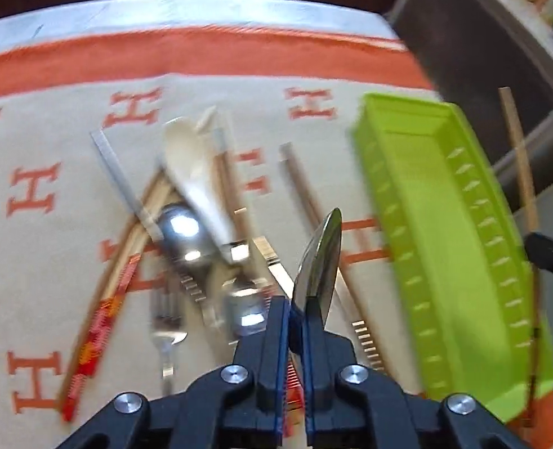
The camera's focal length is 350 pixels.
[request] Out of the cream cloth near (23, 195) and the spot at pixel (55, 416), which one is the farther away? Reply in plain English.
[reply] Of the cream cloth near (23, 195) and the spot at pixel (55, 416), the more distant from the viewpoint is the cream cloth near (23, 195).
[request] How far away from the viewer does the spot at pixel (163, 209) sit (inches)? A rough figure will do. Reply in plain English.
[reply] From the lens, the spot at pixel (163, 209) is about 10 in away.
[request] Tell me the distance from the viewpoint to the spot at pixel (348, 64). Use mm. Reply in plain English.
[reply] The camera is separated from the spot at pixel (348, 64) by 386 mm.
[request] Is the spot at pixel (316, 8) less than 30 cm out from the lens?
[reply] No
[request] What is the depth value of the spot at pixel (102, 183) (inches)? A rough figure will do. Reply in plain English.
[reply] From where the picture was taken, the spot at pixel (102, 183) is about 10 in away.
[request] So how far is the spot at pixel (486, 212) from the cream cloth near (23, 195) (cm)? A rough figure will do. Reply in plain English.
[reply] The actual distance between the spot at pixel (486, 212) and the cream cloth near (23, 195) is close to 41 cm.
